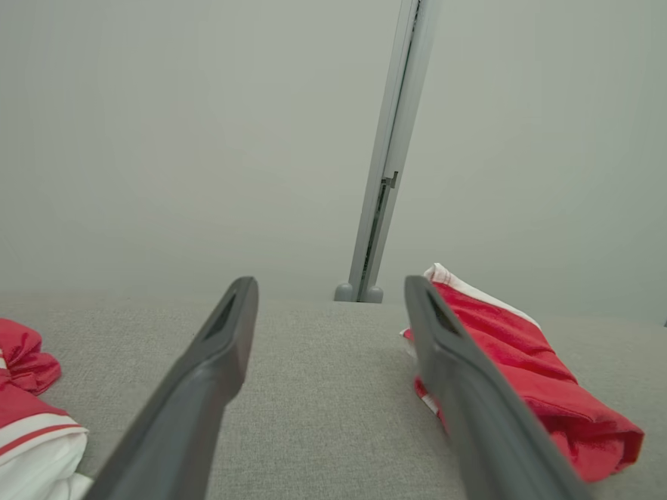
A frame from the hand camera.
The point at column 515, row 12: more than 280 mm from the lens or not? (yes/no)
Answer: Yes
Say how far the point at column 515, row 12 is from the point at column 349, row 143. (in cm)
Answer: Roughly 39.6 cm
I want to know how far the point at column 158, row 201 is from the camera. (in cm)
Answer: Roughly 68.6 cm
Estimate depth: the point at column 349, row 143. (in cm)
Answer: Roughly 71.1 cm
